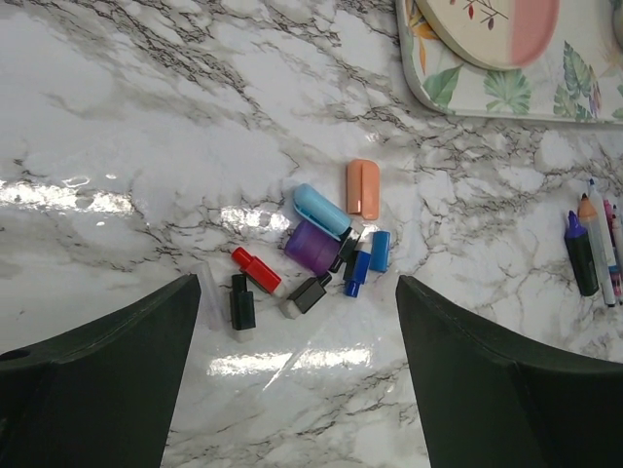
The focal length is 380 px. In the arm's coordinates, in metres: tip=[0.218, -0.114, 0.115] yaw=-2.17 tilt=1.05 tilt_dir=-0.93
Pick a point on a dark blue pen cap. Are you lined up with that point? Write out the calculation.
Dark blue pen cap: at (382, 239)
Going straight down, the gripper lands at: (225, 282)
Offset right in the picture ≈ 0.116 m
Offset up in the picture ≈ 0.030 m
Picture right, in the arm's axes = (cos(yaw), sin(yaw)) = (cos(-2.17), sin(-2.17)) = (-0.564, -0.826)
Picture up, in the arm's axes = (-sin(yaw), cos(yaw)) = (0.826, -0.564)
Move = offset right · picture right + offset up · picture up = 0.116 · (-0.564, -0.826) + 0.030 · (0.826, -0.564) = (-0.041, -0.113) m
New position = tip + move = (0.218, -0.114) + (-0.041, -0.113) = (0.177, -0.227) m
Length of the move = √((-0.041)² + (-0.113)²) = 0.120 m
Lined up (within 0.02 m)? 0.120 ≥ 0.02, so no
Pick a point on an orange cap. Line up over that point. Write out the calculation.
Orange cap: at (362, 171)
Going straight down, the gripper lands at: (225, 282)
Offset right in the picture ≈ 0.092 m
Offset up in the picture ≈ 0.078 m
Picture right, in the arm's axes = (cos(yaw), sin(yaw)) = (cos(-2.17), sin(-2.17)) = (-0.564, -0.826)
Picture up, in the arm's axes = (-sin(yaw), cos(yaw)) = (0.826, -0.564)
Move = offset right · picture right + offset up · picture up = 0.092 · (-0.564, -0.826) + 0.078 · (0.826, -0.564) = (0.013, -0.120) m
New position = tip + move = (0.218, -0.114) + (0.013, -0.120) = (0.231, -0.234) m
Length of the move = √(0.013² + (-0.120)²) = 0.121 m
Lined up before moving (within 0.02 m)? 0.121 ≥ 0.02, so no
